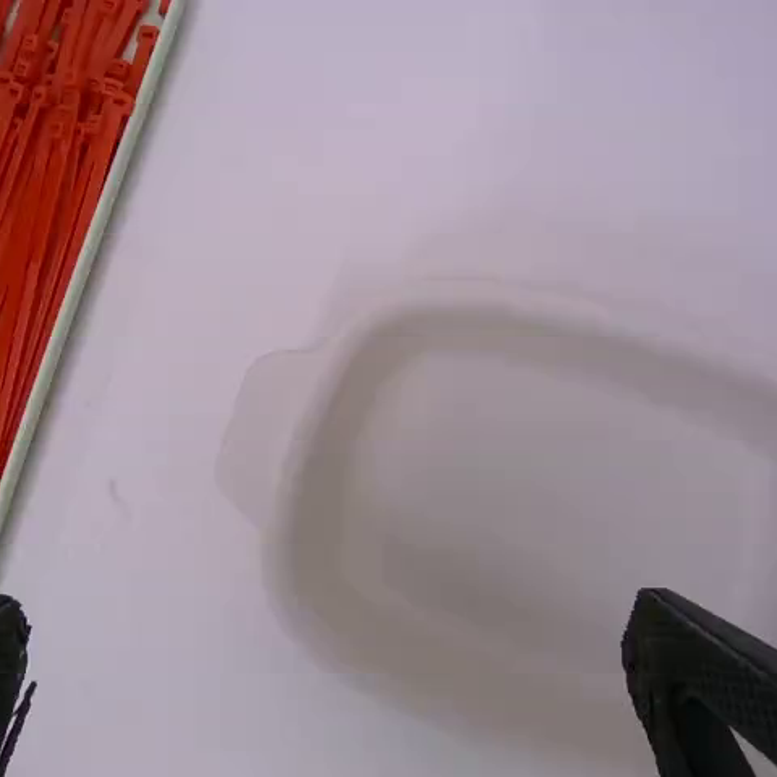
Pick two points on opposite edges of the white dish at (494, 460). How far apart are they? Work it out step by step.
True span ≈ 15.8 cm
Opposite edges: (475, 733), (612, 309)
Span in pixels = √((612 − 475)² + (733 − 309)²) = 446 px
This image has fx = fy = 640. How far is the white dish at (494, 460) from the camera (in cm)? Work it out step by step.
Distance from the camera = focal length × true span / span in pixels = 640 × 15.8 / 446 = 22.7 cm
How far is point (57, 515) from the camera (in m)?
0.274
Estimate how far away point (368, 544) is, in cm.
24.7
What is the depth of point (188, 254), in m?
0.278
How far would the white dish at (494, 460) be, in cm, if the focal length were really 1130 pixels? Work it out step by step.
Distance from the camera = focal length × true span / span in pixels = 1130 × 15.8 / 446 = 40.0 cm
